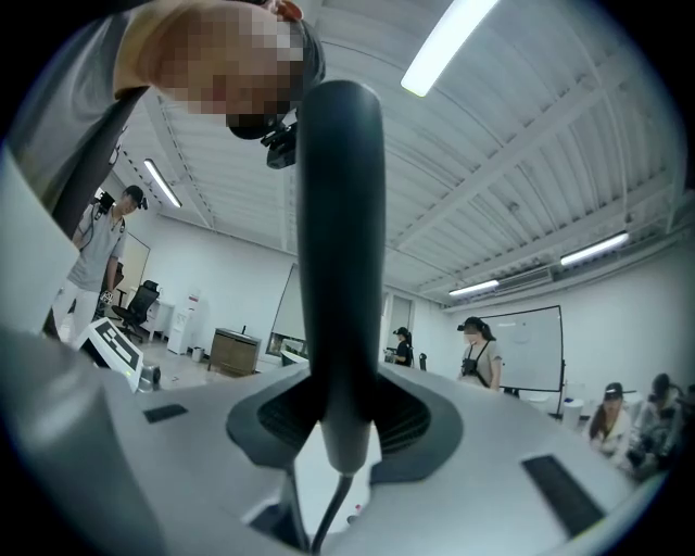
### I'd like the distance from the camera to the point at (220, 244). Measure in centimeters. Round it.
Close to 301 centimeters.

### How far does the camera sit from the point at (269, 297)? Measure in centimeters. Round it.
It's roughly 322 centimeters from the lens.

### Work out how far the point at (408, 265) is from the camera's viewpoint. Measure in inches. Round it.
That's 134 inches.

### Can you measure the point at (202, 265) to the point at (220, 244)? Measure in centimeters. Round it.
The distance is about 60 centimeters.

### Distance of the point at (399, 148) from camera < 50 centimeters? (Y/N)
N.

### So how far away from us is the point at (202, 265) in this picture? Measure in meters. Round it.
Roughly 2.77 meters from the viewpoint.

